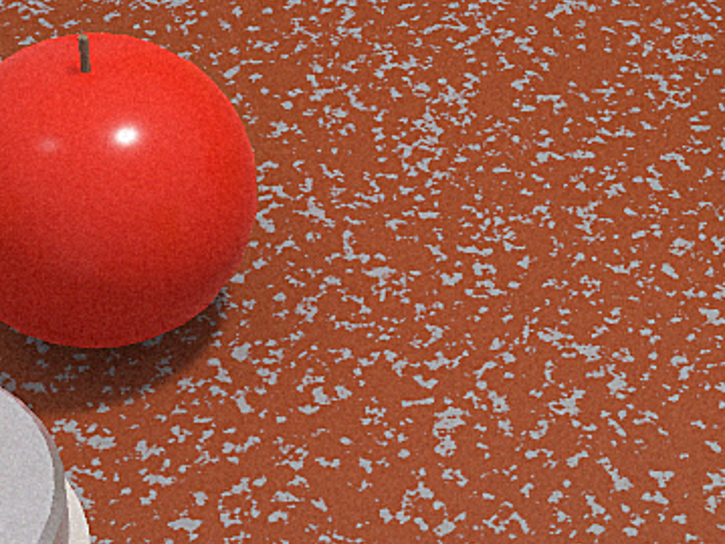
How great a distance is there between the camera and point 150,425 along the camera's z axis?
1.968 feet

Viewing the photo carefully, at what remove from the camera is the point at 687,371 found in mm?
616

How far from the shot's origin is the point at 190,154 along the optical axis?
581 mm

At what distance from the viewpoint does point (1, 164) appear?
0.575 meters

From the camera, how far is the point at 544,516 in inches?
22.65

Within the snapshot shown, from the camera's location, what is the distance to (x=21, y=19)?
740 mm
